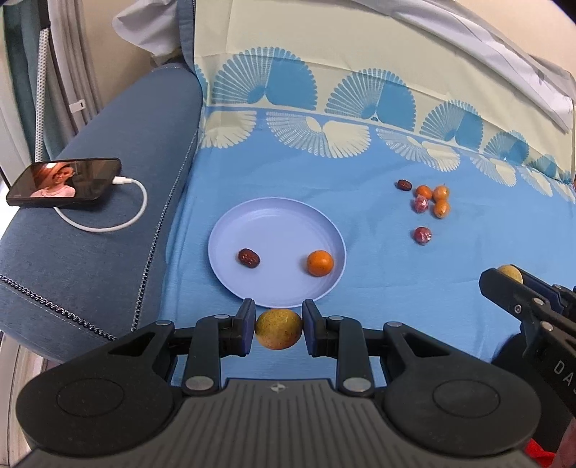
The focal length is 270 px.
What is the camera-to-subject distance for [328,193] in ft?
1.657

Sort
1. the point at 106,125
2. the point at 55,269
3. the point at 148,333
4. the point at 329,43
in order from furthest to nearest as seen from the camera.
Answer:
the point at 329,43 → the point at 106,125 → the point at 55,269 → the point at 148,333

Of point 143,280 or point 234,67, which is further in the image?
point 234,67

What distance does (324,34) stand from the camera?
0.514m

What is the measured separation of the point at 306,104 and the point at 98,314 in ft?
2.112

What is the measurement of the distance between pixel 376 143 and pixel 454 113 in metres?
0.321

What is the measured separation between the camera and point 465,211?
0.510 metres

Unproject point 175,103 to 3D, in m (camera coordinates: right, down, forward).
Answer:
(-0.208, -0.270, 0.451)

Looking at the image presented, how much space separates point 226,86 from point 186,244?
423 millimetres

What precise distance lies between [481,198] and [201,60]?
796 millimetres

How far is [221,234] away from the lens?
15.74 inches

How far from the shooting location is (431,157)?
62.8cm

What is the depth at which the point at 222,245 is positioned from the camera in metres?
0.392

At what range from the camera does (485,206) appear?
0.530 m

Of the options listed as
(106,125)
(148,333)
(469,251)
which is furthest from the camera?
(469,251)

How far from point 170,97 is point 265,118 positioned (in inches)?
10.14

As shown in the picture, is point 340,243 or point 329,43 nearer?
point 340,243

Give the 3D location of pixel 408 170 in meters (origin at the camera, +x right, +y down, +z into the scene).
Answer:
(0.311, -0.169, 0.581)

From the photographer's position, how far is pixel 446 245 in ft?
1.457

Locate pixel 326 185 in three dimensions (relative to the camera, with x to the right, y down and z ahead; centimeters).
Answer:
(9.2, -10.7, 51.9)

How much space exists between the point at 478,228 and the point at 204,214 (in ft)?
1.884

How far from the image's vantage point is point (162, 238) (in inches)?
14.44
